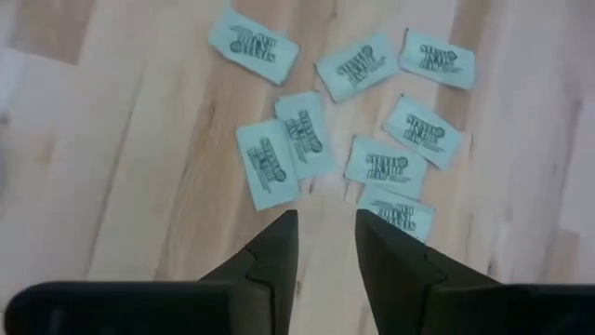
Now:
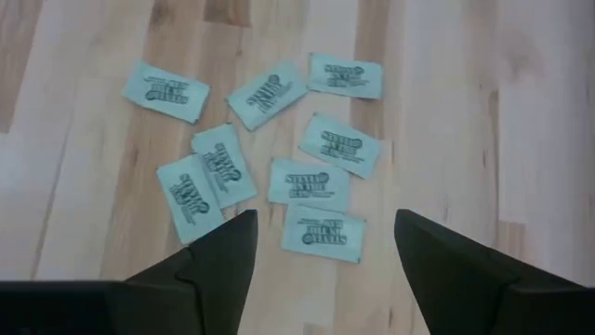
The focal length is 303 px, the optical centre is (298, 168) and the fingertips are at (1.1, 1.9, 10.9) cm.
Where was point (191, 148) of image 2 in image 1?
[273, 111]
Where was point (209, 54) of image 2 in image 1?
[302, 11]
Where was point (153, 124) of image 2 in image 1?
[236, 79]
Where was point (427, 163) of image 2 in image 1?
[500, 163]
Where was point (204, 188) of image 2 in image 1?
[284, 156]
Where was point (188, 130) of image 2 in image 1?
[272, 92]
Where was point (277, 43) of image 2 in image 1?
[374, 10]
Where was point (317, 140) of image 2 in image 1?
[401, 123]
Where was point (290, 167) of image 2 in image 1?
[371, 146]
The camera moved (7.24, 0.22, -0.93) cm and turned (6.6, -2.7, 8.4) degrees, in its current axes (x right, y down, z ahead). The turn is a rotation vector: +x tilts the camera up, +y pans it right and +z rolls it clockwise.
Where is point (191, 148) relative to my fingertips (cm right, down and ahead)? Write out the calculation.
In image 1: (273, 111)
Lens distortion: small
Corrected for the turn = (273, 111) rotated by (-6.6, 2.7, -8.4) degrees = (282, 150)
Shift in x = 282 - 191 = 91 px
Pixels from centre = 282 - 298 = -16 px
Depth = (focal length * move right - pixels from centre * move ahead) / shift = (303 * 7.24 - (-16) * (-0.93)) / 91 = (2193.72 - 14.88) / 91 = 2178.84 / 91 = 23.9 cm
Right of the camera = (x - centre x) * depth / focal length = (191 - 298) * 23.9 / 303 = -8.4 cm
Down from the camera = (y - centre y) * depth / focal length = (148 - 168) * 23.9 / 303 = -1.6 cm
From the fingertips = (right, down, depth) - fingertips = (-8.4, -1.6, 23.9) - (1.1, 1.9, 10.9) = (-9.5, -3.5, 13.0) cm
Would closing now pinch that exact spot? no
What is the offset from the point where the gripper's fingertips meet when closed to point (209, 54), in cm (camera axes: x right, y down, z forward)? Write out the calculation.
In image 1: (302, 11)
Lens distortion: small
Corrected for the turn = (302, 11) rotated by (-6.6, 2.7, -8.4) degrees = (296, 53)
Shift in x = 296 - 209 = 87 px
Pixels from centre = 296 - 298 = -2 px
Depth = (focal length * move right - pixels from centre * move ahead) / shift = (303 * 7.24 - (-2) * (-0.93)) / 87 = (2193.72 - 1.86) / 87 = 2191.86 / 87 = 25.2 cm
Right of the camera = (x - centre x) * depth / focal length = (209 - 298) * 25.2 / 303 = -7.4 cm
Down from the camera = (y - centre y) * depth / focal length = (54 - 168) * 25.2 / 303 = -9.5 cm
From the fingertips = (right, down, depth) - fingertips = (-7.4, -9.5, 25.2) - (1.1, 1.9, 10.9) = (-8.5, -11.4, 14.3) cm
Would closing now pinch that exact spot? no
